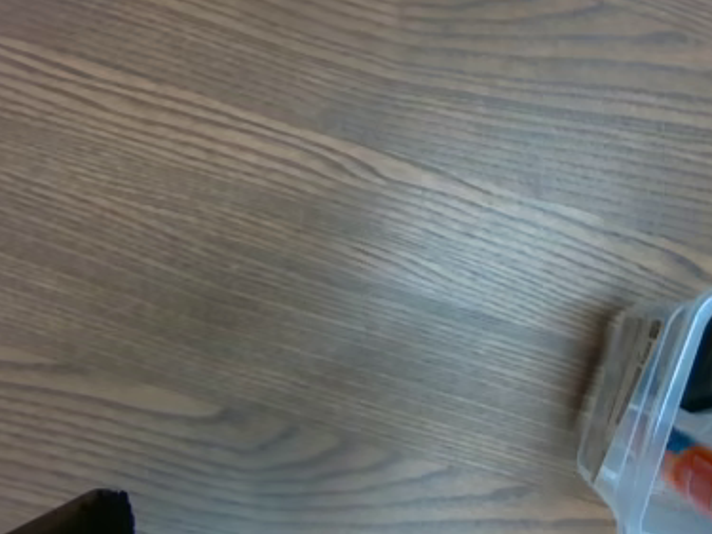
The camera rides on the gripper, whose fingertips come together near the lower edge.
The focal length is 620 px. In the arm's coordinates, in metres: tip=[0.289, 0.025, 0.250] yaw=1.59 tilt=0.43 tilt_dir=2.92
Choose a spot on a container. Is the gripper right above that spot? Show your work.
Container: at (635, 413)
Spot straight below the gripper: (373, 351)
Error right in the image ≈ 0.119 m
Error up in the image ≈ -0.021 m
Image right, in the arm's axes = (cos(yaw), sin(yaw)) = (cos(1.59), sin(1.59)) = (-0.019, 1.000)
Image up, in the arm's axes = (-sin(yaw), cos(yaw)) = (-1.000, -0.019)
Move = error right · image right + error up · image up = 0.119 · (-0.019, 1.000) + (-0.021) · (-1.000, -0.019) = (0.019, 0.119) m
New position = tip + move = (0.289, 0.025) + (0.019, 0.119) = (0.308, 0.144) m
Distance to move = √(0.019² + 0.119²) = 0.121 m
Lined up (within 0.02 m)? 0.121 ≥ 0.02, so no
